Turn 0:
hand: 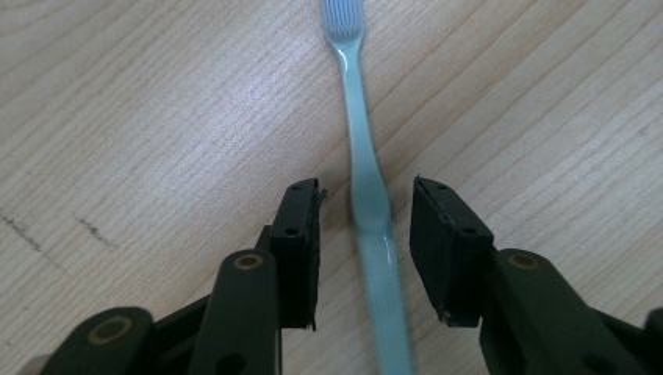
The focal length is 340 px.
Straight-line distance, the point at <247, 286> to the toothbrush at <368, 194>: 6 centimeters.
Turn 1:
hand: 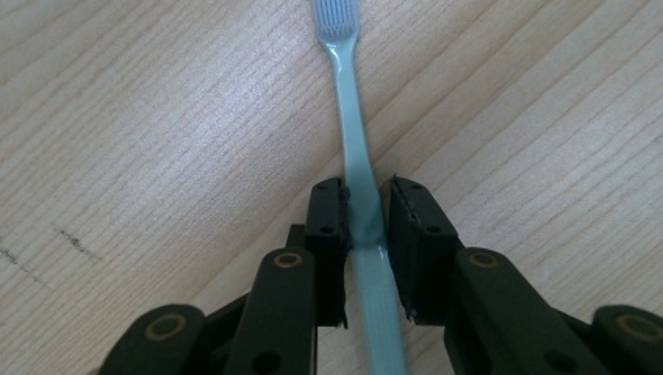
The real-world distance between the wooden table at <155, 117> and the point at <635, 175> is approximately 15 centimeters.
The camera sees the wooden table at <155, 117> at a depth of 10 centimeters.
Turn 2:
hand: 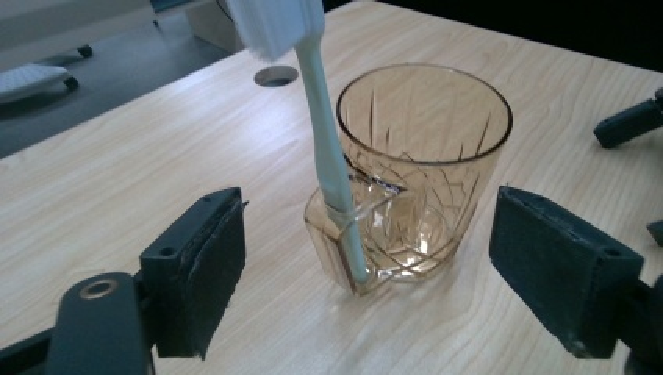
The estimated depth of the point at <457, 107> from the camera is 18 centimeters.
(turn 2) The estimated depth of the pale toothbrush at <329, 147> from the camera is 11 centimeters.
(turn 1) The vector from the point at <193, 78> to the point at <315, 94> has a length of 4 centimeters.
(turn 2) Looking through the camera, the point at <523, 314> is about 19 centimeters away.
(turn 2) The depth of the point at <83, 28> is 113 centimeters.
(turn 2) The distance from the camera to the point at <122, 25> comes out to 120 centimeters.
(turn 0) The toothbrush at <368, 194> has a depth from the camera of 11 centimeters.
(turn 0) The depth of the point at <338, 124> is 11 centimeters.
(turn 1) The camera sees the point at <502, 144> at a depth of 10 centimeters.
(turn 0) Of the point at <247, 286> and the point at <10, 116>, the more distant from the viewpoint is the point at <10, 116>.
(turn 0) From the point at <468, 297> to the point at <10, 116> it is 15 centimeters.
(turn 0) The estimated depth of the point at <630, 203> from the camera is 12 centimeters.
